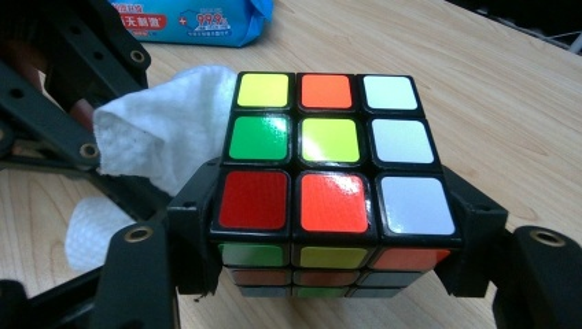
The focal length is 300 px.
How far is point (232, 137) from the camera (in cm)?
7.2
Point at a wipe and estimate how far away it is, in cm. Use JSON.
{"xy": [165, 137], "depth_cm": 9.5}
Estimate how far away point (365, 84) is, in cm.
8.0
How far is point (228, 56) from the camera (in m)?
0.27
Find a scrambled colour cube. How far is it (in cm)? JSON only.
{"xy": [330, 144], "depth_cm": 7.1}
